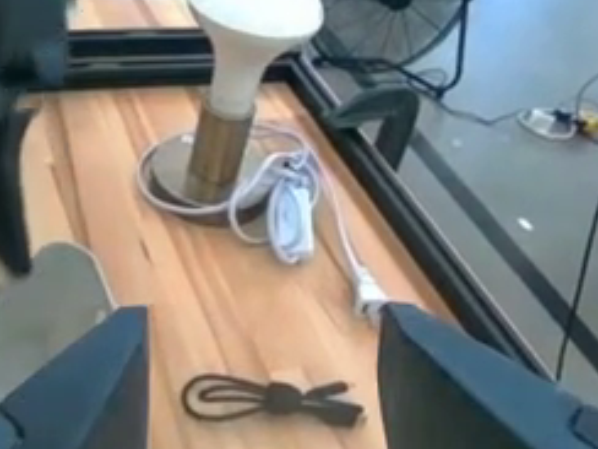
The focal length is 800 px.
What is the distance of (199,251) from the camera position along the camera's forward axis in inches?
22.54

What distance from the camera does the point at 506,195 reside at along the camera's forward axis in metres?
2.299

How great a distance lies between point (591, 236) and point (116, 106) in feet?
5.976

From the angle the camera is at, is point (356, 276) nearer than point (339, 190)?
Yes

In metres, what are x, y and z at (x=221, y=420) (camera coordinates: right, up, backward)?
(-0.046, -0.114, -0.466)

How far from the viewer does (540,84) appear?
2.872 m

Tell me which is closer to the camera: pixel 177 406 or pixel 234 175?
pixel 177 406

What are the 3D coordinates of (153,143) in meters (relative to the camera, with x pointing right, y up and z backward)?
(-0.123, 0.068, -0.657)

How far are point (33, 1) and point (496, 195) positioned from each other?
2.094 meters

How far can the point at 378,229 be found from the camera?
63.9 centimetres

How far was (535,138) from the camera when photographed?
2.572 meters

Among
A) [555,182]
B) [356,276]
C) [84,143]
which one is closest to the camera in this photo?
[356,276]

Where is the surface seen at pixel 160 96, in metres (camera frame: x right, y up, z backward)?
(-0.127, 0.116, -0.710)

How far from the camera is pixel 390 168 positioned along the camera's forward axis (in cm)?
72.8

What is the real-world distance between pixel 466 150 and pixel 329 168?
181.5 cm

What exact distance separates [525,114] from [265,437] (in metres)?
2.379

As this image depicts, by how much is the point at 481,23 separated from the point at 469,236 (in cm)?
133.8

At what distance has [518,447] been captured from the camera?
7.4 centimetres

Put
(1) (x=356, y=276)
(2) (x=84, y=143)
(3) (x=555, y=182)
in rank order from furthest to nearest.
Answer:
(3) (x=555, y=182) → (2) (x=84, y=143) → (1) (x=356, y=276)

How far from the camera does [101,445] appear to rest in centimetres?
7.0

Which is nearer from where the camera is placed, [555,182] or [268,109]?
[268,109]

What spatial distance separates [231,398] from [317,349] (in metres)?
0.076

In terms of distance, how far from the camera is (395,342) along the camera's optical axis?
0.334 feet
